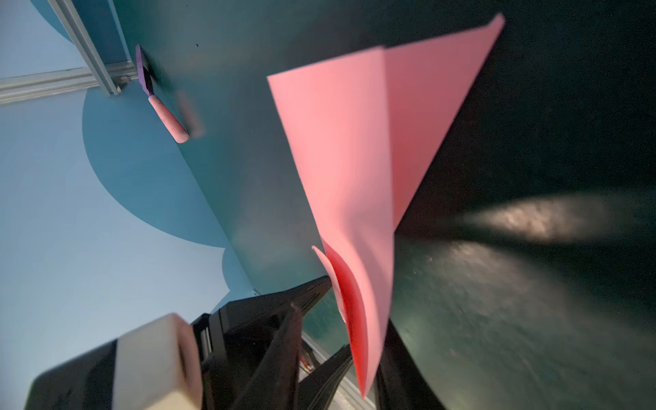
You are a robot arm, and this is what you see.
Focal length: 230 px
1. How much farther than the spot at pixel x=401, y=229 is the spot at pixel x=193, y=260 from the camera?
23 inches
2. How far from the camera would you say the spot at pixel x=130, y=108 is?
26 inches
3. For this image, determine the depth of the spot at pixel x=409, y=288.
5 inches
